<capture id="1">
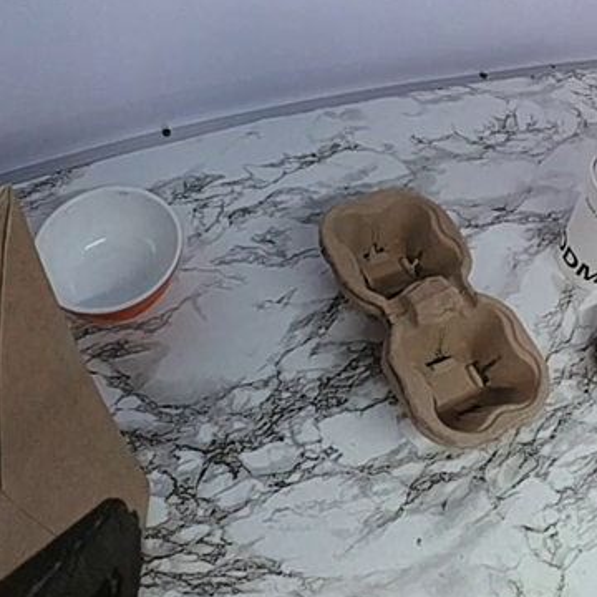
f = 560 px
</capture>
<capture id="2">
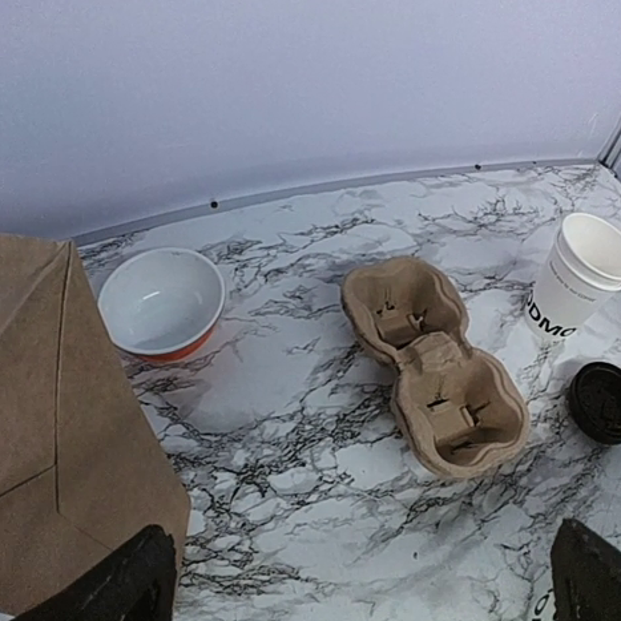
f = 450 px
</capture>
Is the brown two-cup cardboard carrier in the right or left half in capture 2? Right.
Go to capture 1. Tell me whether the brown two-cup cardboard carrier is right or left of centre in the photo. Right.
